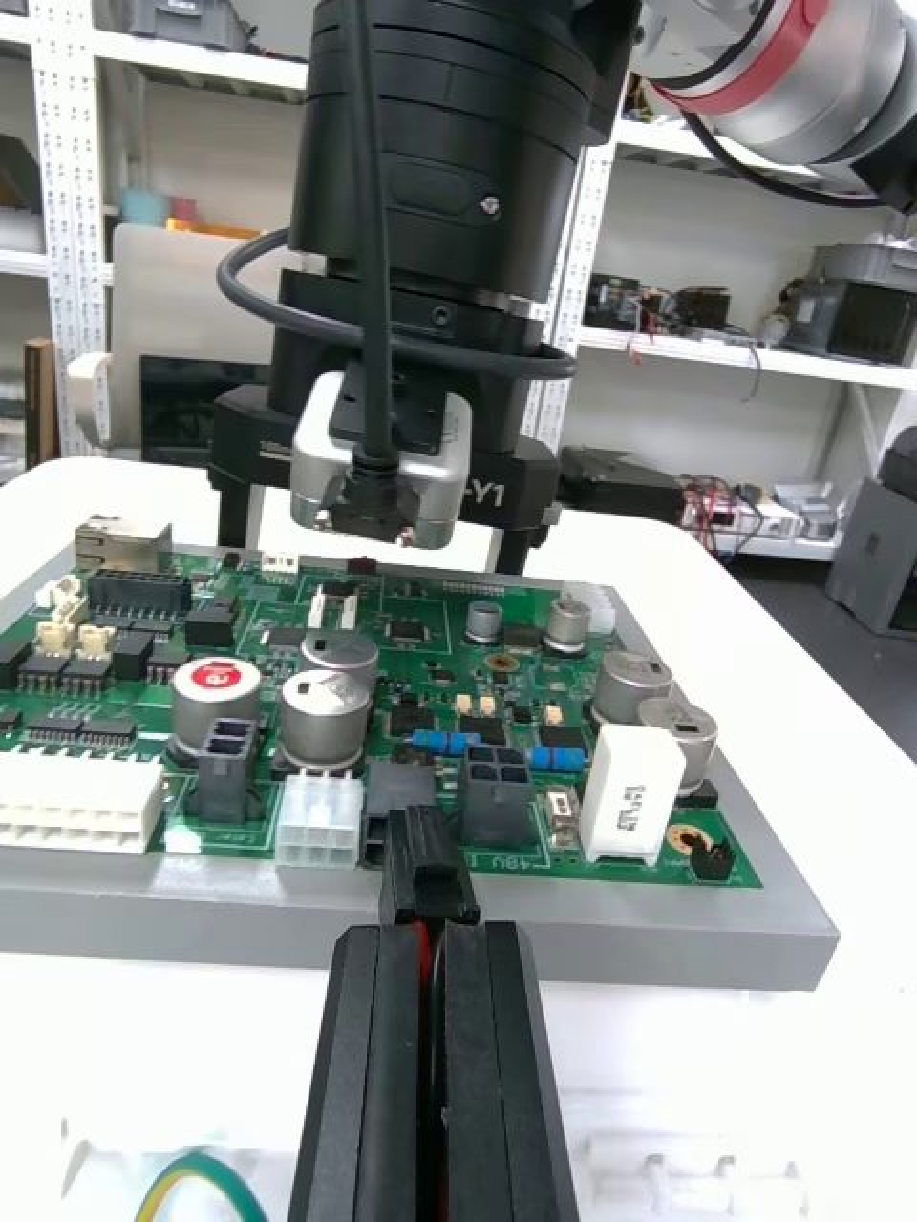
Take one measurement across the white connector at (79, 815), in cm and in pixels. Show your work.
Real size ≈ 1.6 cm
Edges: (77, 850), (83, 756)
Size in the image = √((83 − 77)² + (850 − 756)²) = 94 px
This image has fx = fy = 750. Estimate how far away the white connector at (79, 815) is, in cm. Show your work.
Distance from the camera = focal length × real size ÷ size in the image = 750 × 1.6 ÷ 94 = 12.8 cm
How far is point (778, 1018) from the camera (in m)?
0.143
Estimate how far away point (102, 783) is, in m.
0.123
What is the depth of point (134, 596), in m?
0.211
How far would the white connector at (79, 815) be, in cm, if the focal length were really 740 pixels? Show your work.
Distance from the camera = focal length × real size ÷ size in the image = 740 × 1.6 ÷ 94 = 12.6 cm
